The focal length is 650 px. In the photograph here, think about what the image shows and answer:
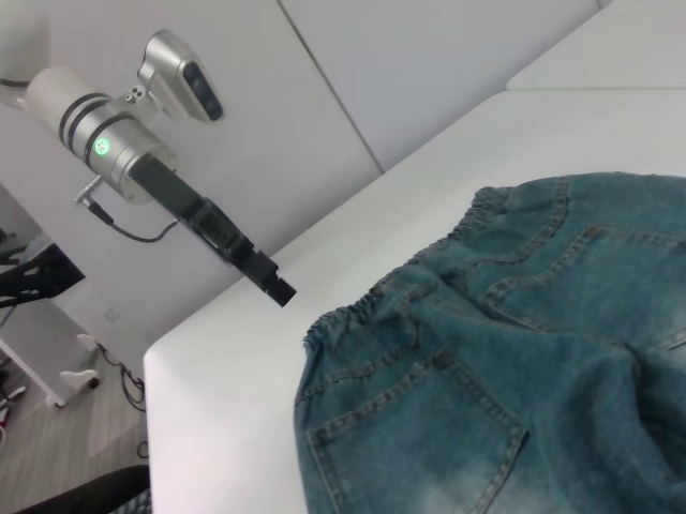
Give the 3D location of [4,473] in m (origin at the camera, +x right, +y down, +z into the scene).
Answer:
(-1.212, 0.756, 2.299)

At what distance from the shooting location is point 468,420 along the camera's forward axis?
0.383 metres

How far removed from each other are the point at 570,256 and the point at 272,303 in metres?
0.361

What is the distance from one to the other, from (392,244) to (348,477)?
31.3 centimetres

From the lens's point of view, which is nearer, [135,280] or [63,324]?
[135,280]

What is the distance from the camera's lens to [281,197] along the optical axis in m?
0.849

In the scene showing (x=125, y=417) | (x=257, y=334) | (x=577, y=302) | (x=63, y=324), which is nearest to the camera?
(x=577, y=302)

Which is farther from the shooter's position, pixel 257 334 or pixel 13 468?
pixel 13 468

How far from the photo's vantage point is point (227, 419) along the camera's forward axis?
1.848ft

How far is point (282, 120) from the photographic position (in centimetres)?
81.4

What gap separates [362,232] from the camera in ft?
2.436

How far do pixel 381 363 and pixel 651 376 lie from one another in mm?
199

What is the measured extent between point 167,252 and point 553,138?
0.477 meters

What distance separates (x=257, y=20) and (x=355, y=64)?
0.131 m

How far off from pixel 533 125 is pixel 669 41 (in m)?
0.159

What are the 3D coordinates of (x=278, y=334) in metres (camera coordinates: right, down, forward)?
(-0.072, 0.076, 0.647)

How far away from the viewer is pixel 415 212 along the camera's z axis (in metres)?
0.704

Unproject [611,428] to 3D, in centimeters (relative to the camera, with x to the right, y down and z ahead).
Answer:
(11.9, 7.7, 29.7)

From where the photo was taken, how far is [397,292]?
0.504 meters

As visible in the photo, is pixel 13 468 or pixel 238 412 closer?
pixel 238 412

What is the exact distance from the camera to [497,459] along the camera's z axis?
0.349 m

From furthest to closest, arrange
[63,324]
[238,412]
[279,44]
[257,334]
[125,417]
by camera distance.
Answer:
1. [63,324]
2. [125,417]
3. [279,44]
4. [257,334]
5. [238,412]

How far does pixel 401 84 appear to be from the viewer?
0.847m
